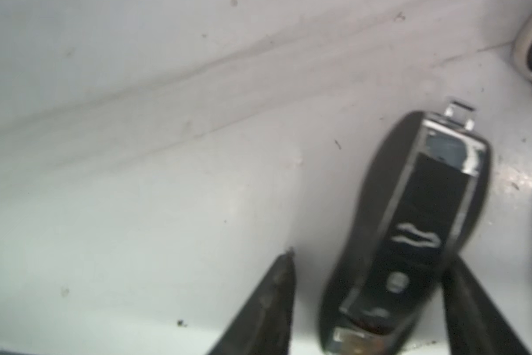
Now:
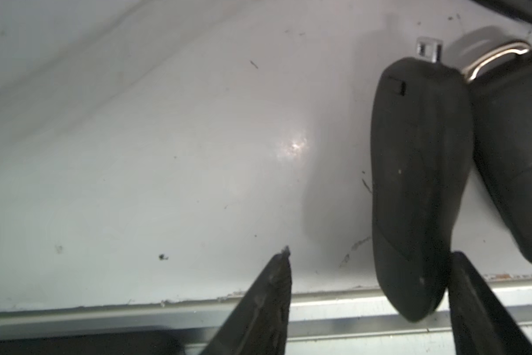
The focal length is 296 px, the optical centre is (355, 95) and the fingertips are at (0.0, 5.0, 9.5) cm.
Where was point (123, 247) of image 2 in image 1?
[138, 304]
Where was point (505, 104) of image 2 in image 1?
out of view
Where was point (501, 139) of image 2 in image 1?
out of view
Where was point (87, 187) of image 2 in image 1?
[114, 232]
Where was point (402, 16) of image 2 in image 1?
[508, 129]
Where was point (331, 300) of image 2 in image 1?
out of view
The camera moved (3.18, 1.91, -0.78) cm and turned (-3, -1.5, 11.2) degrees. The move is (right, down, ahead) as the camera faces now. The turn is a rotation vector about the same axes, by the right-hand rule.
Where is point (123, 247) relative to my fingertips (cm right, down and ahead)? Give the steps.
In image 1: (138, 304)
Lens distortion: small
Corrected for the turn = (138, 304) rotated by (3, 1.5, -11.2) degrees = (198, 313)
Disparity in x = 198 - 123 = 75 px
Pixels from centre = 198 - 355 = -157 px
Depth = (focal length · move right - pixels from centre · move ahead) / disparity = (296 · 3.18 - (-157) · (-0.78)) / 75 = (941.28 - 122.46) / 75 = 818.82 / 75 = 10.9 cm
Right of the camera ≈ -8.6 cm
Down from the camera ≈ 5.3 cm
Offset = (right, down, depth) - fingertips = (-8.6, 5.3, 10.9) - (0.0, 5.0, 9.5) = (-8.6, 0.3, 1.4) cm
Would closing now pinch that exact spot? no
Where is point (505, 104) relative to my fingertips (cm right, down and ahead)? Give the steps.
In image 1: out of view, so can't triangulate
Estimated depth ≈ 8.3 cm
Right of the camera = (x - centre x) · depth / focal length = (505 - 355) · 8.3 / 296 = 4.2 cm
Down from the camera = (y - centre y) · depth / focal length = (104 - 95) · 8.3 / 296 = 0.3 cm
Offset = (right, down, depth) - fingertips = (4.2, 0.3, 8.3) - (0.0, 5.0, 9.5) = (4.2, -4.7, -1.2) cm
Would closing now pinch that exact spot? no
